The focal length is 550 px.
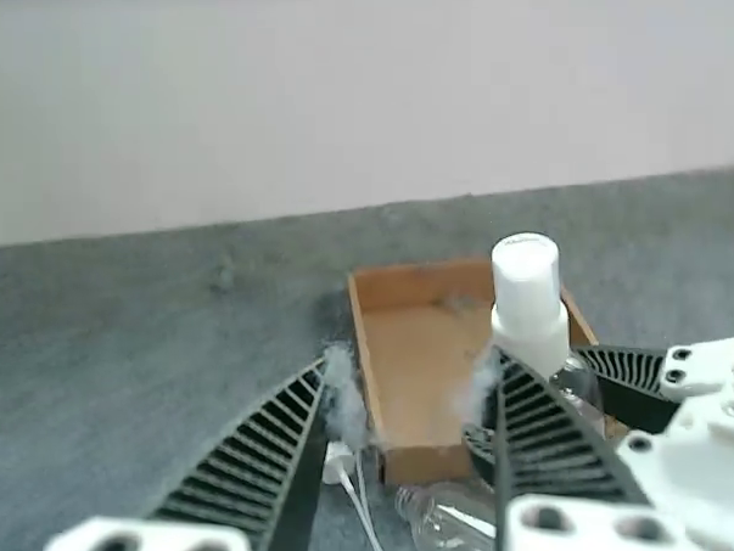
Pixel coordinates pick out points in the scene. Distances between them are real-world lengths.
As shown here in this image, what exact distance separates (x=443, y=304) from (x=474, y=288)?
0.030 meters

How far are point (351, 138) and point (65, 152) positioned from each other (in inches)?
9.44

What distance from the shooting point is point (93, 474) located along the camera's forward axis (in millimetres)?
324

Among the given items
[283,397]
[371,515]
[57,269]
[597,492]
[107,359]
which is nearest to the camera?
[597,492]

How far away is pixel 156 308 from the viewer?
16.59 inches

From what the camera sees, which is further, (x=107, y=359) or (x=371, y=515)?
(x=107, y=359)

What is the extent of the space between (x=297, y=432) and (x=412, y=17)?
0.413 meters

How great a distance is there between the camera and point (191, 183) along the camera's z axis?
1.633 feet

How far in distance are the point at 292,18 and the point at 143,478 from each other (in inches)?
13.41

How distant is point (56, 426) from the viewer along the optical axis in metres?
0.348

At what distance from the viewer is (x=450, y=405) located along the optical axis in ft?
1.153

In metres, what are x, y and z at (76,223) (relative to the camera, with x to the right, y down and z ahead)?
(-0.263, -0.047, 0.502)

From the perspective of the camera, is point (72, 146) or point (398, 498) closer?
point (398, 498)

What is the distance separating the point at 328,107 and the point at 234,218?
0.139 meters

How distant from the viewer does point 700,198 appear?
51.5 cm

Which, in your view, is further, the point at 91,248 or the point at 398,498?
the point at 91,248

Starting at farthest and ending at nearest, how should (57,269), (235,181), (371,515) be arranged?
1. (235,181)
2. (57,269)
3. (371,515)

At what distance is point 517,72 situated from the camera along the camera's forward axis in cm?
48.7

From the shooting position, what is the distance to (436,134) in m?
0.511

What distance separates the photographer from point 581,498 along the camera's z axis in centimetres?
8.3

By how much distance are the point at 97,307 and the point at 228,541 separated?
0.396 metres

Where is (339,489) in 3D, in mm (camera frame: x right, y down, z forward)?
(-16, 123, 315)

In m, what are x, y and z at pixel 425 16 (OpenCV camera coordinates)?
(0.047, -0.208, 0.443)
